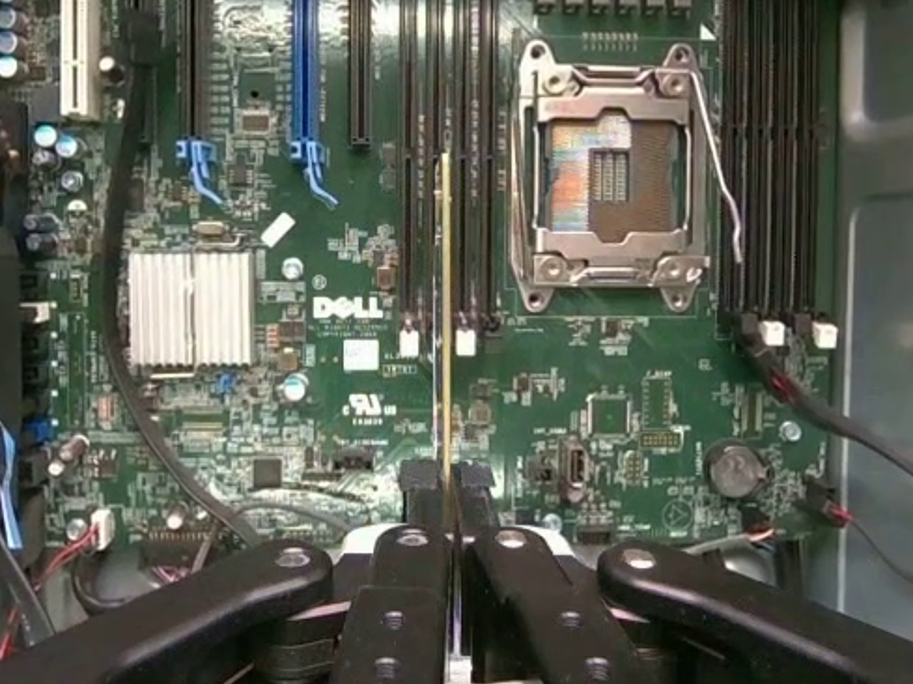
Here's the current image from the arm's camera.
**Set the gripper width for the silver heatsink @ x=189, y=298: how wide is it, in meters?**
Looks like 0.045 m.

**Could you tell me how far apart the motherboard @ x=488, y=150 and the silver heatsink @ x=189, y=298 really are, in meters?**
My estimate is 0.125 m.

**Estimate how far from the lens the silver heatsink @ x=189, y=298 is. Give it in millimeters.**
The depth is 273 mm.

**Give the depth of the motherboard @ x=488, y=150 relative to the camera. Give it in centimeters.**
It's 27.9 cm away.

